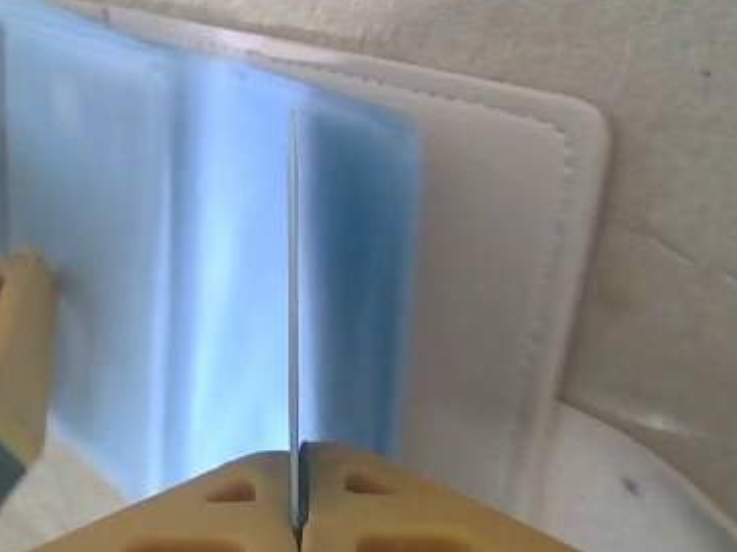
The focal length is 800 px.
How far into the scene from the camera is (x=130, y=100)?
5.81 inches

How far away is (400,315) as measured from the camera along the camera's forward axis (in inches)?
4.91

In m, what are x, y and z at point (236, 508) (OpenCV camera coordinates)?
(-0.013, 0.022, 0.077)

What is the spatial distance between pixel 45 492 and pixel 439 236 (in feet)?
0.512

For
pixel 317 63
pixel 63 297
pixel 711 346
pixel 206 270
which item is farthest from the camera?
pixel 63 297

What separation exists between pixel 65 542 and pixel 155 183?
8.9 centimetres

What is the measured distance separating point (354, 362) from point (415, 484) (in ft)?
0.153

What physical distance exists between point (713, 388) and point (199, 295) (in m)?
0.087

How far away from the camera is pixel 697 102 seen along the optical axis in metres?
0.093

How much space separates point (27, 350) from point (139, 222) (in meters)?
0.033

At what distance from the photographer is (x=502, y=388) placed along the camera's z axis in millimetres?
119

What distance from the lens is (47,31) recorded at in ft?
0.539

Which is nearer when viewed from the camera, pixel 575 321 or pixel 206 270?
pixel 575 321

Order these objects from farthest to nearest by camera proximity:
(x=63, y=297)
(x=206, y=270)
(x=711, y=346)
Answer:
(x=63, y=297) > (x=206, y=270) > (x=711, y=346)

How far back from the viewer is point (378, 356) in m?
0.127

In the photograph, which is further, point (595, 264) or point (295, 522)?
point (595, 264)

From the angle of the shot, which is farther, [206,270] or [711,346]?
[206,270]

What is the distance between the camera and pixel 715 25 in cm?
9.0

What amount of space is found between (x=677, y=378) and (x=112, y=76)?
112mm

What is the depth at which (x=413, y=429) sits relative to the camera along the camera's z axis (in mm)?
132

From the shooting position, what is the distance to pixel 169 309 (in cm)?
15.5

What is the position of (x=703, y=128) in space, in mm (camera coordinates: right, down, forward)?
(38, -17, 93)

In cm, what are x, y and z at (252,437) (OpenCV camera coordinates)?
(-2.1, 2.9, 14.8)
